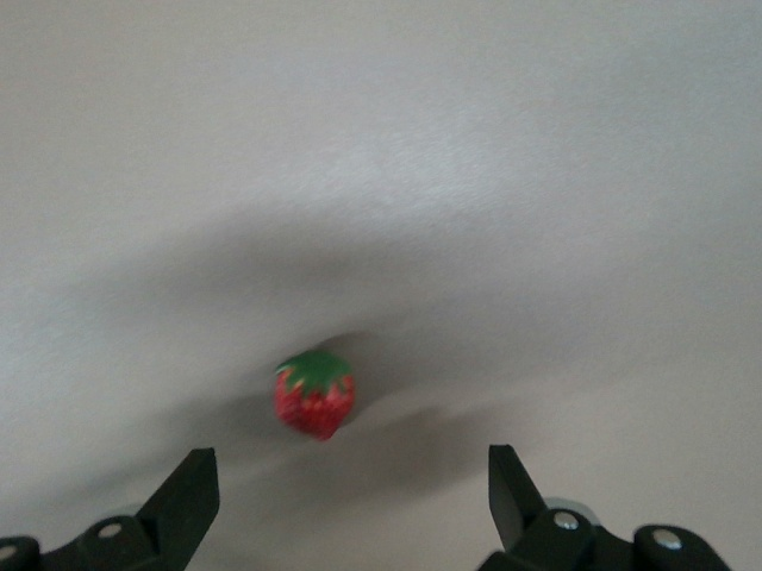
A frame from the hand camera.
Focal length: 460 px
Q: What does the strawberry measure across (cm)?
A: 3.3
Q: Estimate how far from the lens the strawberry is. Give it in cm.
A: 17.3
